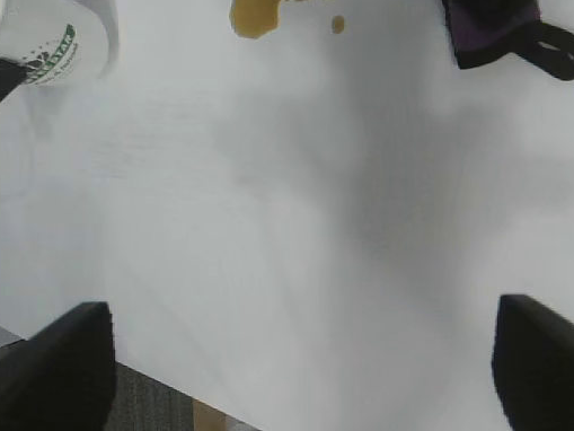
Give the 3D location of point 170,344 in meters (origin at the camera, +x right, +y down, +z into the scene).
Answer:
(-0.086, 0.096, 0.436)

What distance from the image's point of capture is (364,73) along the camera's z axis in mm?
312

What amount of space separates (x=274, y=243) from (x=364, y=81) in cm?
11.6

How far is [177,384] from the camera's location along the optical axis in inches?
17.27

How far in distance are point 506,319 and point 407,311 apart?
0.207 m

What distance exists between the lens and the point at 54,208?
1.629 feet

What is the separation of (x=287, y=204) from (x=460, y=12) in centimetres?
15.5

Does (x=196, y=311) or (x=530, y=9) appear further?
(x=196, y=311)

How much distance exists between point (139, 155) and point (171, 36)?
0.090 m

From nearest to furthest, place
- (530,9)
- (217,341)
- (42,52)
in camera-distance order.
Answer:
1. (530,9)
2. (42,52)
3. (217,341)

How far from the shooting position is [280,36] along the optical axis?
340mm

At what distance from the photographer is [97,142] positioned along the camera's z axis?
452 mm

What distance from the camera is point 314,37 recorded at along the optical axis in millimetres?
327

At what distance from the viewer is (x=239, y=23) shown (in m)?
0.355

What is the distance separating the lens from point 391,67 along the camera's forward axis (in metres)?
0.302

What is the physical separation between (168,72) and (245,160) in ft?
0.290

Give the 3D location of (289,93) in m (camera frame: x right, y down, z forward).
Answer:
(0.001, -0.073, 0.342)

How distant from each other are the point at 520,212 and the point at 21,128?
1.380 ft

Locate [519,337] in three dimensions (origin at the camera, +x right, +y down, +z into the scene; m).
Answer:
(0.043, 0.023, 0.109)

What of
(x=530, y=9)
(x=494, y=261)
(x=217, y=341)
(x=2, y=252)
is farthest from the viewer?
(x=2, y=252)

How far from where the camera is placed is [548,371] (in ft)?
0.327

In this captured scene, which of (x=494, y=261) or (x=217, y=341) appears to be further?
(x=217, y=341)

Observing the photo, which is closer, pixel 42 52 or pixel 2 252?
pixel 42 52
